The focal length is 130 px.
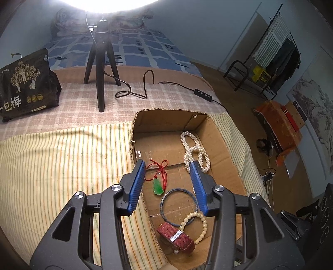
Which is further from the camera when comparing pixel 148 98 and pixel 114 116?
pixel 148 98

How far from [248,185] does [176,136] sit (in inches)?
9.61

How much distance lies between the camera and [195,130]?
0.305 metres

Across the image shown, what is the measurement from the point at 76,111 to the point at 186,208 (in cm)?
30.5

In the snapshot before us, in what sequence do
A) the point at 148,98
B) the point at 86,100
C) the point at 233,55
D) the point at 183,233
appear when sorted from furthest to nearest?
the point at 233,55 > the point at 148,98 > the point at 86,100 > the point at 183,233

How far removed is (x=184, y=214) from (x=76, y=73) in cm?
47.8

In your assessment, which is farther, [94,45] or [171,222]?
[94,45]

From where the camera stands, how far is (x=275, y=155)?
1.049m

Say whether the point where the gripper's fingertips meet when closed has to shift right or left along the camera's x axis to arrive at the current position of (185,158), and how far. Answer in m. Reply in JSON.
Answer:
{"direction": "right", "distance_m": 0.037}

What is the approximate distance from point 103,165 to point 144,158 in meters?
0.077

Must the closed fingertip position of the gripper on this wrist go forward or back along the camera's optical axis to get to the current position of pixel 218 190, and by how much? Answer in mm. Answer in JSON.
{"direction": "back", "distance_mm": 57}

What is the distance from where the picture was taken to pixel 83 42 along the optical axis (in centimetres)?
47.7

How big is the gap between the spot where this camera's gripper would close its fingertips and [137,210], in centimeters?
11.2

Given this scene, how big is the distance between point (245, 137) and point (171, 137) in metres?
1.016

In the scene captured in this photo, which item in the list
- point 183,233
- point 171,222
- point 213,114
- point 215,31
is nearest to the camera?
point 183,233

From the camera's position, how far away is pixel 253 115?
4.434 feet

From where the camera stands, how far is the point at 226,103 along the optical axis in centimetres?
123.8

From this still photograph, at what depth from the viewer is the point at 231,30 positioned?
1.238 meters

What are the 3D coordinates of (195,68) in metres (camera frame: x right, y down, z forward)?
(0.158, -0.345, 0.635)

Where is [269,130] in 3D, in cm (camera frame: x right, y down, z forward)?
(125.0, -0.5, 119.1)

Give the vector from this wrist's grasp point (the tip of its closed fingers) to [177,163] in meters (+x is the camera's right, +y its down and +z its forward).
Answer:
(0.020, 0.028, 0.112)

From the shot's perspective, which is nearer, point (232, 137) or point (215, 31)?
point (232, 137)

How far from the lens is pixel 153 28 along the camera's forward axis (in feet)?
3.651

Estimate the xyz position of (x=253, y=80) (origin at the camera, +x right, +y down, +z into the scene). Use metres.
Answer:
(1.392, -0.814, 1.582)

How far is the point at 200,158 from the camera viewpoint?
259mm

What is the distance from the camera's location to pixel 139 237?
14.6 cm

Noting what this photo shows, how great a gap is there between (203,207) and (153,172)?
0.158 metres
